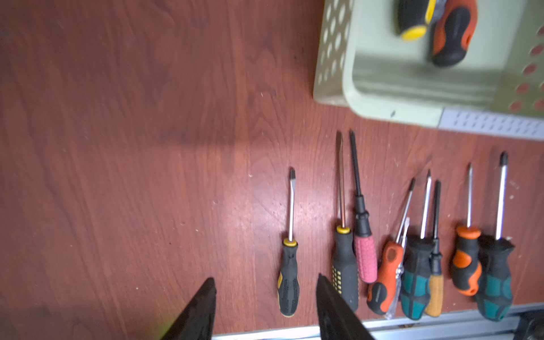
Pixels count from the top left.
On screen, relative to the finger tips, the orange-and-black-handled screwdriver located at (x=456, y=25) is higher.
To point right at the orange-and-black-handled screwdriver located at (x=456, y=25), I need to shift 16 centimetres to the right and 12 centimetres up.
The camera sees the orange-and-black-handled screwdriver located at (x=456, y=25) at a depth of 16 centimetres.
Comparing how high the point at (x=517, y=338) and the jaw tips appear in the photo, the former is lower.
